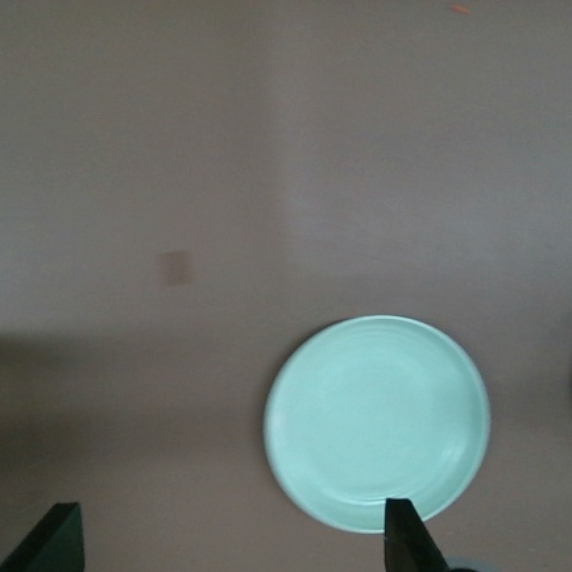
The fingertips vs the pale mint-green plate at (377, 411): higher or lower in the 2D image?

lower

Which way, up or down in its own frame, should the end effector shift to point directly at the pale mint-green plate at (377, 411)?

down

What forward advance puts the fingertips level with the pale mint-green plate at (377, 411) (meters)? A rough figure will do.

0.30

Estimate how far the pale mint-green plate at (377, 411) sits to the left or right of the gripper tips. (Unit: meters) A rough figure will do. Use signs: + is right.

0.11

